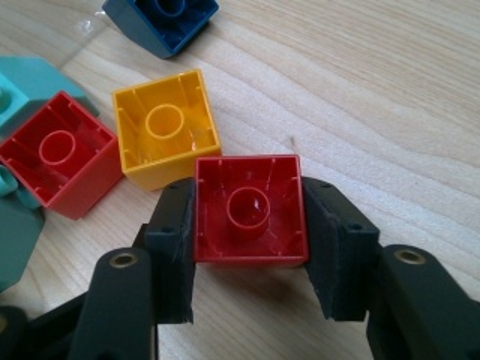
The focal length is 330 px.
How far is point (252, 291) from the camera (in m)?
0.107
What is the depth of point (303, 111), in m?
0.128
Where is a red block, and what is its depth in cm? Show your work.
Pixel: (57, 153)
Edges: (29, 120), (103, 194)
Span in pixels = √((103 - 29)² + (194 - 120)²) = 105 px
Actual span ≈ 3.6 cm
Depth = focal length · actual span / span in pixels = 330 · 3.6 / 105 = 11.3 cm
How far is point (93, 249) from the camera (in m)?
0.118
